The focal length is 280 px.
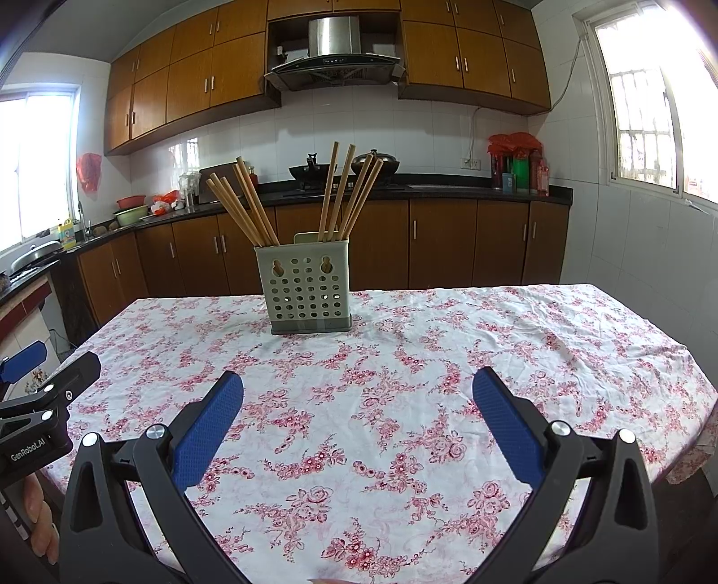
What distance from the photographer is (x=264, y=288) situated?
0.381 metres

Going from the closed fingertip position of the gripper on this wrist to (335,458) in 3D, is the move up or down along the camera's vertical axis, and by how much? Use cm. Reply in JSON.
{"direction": "down", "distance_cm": 11.0}

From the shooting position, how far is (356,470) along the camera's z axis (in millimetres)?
201

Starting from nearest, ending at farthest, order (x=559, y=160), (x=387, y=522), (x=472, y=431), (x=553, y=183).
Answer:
(x=387, y=522) < (x=472, y=431) < (x=559, y=160) < (x=553, y=183)

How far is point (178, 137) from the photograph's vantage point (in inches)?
66.48

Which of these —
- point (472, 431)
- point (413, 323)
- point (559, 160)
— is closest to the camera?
point (472, 431)

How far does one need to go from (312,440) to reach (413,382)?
0.434 feet

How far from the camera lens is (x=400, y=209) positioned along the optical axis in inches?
56.58

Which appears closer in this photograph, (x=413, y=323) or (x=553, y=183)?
(x=413, y=323)

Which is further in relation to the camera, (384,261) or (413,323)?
(384,261)

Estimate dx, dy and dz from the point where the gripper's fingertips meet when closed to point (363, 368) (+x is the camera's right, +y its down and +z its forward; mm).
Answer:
(5, 56, 201)

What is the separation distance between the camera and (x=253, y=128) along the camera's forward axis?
1.711 m

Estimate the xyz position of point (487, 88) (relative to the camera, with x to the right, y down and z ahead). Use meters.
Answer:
(0.832, -1.310, 1.285)

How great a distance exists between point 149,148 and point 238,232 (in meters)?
1.518

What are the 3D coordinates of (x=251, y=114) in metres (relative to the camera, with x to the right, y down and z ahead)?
(-0.804, -1.333, 1.667)

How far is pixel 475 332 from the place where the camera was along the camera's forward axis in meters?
0.395

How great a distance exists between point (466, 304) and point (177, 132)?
2402 mm

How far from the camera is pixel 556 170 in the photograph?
1.457m

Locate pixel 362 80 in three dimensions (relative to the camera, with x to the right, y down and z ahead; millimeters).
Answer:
(26, -1468, 1519)

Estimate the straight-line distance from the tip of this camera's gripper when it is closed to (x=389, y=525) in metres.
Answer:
0.140

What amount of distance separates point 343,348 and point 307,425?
5.47 inches

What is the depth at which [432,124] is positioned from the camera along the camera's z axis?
1.708 metres

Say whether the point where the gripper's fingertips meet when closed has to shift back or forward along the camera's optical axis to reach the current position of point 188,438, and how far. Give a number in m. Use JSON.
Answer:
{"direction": "back", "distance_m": 0.066}

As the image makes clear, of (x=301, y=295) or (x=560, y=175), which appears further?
(x=560, y=175)

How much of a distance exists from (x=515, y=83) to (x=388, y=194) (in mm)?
1276

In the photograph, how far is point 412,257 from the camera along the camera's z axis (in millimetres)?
1543

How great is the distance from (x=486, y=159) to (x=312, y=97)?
4.530 feet
